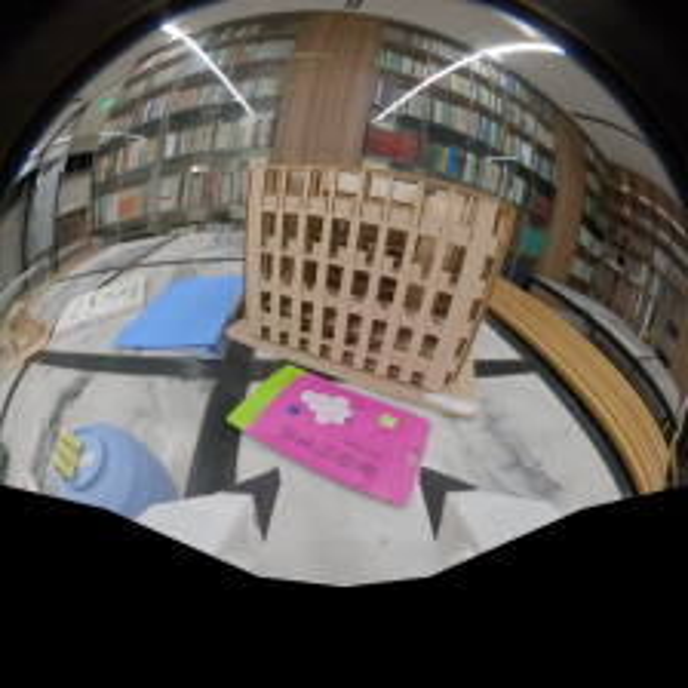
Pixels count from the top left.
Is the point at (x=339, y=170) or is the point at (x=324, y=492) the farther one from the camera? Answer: point at (x=339, y=170)
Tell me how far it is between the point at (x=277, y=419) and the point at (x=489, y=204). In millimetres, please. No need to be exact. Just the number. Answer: 322
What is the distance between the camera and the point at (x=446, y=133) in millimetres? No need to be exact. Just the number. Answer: 1655
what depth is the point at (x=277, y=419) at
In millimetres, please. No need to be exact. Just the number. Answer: 279
